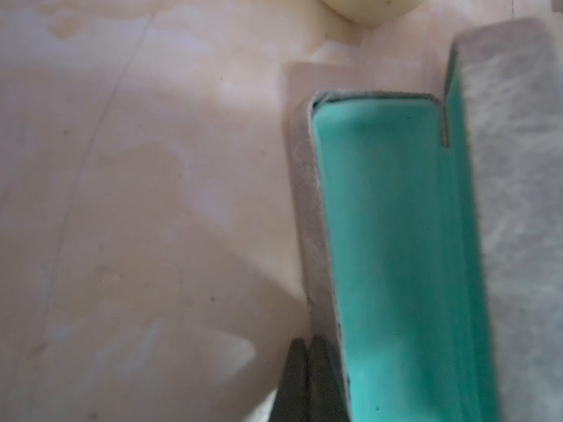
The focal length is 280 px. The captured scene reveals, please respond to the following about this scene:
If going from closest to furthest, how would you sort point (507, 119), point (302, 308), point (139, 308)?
point (507, 119) → point (139, 308) → point (302, 308)

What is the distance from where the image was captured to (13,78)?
0.07 m

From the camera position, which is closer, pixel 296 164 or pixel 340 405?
pixel 340 405

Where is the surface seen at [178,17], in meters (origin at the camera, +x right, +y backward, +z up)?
(-0.029, -0.080, 0.053)

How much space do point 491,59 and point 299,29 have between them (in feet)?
0.21

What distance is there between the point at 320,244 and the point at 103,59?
0.247 ft

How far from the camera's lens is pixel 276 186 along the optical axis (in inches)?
3.73

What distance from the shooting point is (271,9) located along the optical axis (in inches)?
3.62

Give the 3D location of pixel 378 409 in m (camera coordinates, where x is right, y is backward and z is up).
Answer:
(0.035, -0.101, -0.067)

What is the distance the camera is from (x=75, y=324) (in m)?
0.07

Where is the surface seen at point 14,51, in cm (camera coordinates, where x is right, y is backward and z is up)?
(-6.0, -6.7, 3.4)

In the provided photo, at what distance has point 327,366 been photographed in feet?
0.26

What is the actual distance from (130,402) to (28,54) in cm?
8.4

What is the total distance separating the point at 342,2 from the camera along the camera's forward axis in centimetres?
9.3

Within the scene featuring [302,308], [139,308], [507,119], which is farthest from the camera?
[302,308]

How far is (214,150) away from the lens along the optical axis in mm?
86

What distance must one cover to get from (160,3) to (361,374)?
0.417 ft

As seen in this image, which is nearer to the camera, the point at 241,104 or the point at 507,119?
the point at 507,119

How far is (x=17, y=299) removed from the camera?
0.228 ft

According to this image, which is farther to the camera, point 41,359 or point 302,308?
point 302,308

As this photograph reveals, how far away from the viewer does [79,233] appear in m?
0.07

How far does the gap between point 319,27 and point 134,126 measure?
72 mm

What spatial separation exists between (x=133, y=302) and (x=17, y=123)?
4.8cm
